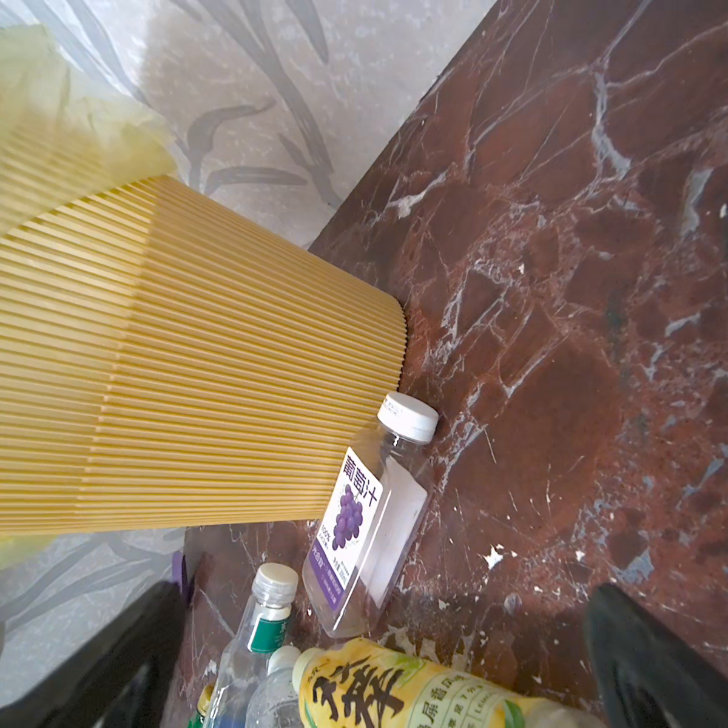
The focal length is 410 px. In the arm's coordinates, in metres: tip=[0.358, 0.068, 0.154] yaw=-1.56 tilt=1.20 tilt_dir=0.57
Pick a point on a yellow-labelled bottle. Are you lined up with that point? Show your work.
Yellow-labelled bottle: at (358, 684)
Going straight down, the gripper lands at: (649, 587)
Offset right in the picture ≈ -0.138 m
Offset up in the picture ≈ -0.045 m
Picture right, in the arm's axes = (cos(yaw), sin(yaw)) = (cos(-1.56), sin(-1.56)) = (0.011, -1.000)
Picture up, in the arm's axes = (-sin(yaw), cos(yaw)) = (1.000, 0.011)
Move = offset right × picture right + offset up × picture up = -0.138 × (0.011, -1.000) + (-0.045) × (1.000, 0.011) = (-0.047, 0.138) m
Target = tip + move = (0.358, 0.068) + (-0.047, 0.138) = (0.311, 0.206) m
Distance to move = √((-0.047)² + 0.138²) = 0.146 m
Lined up (within 0.02 m)? 0.146 ≥ 0.02, so no
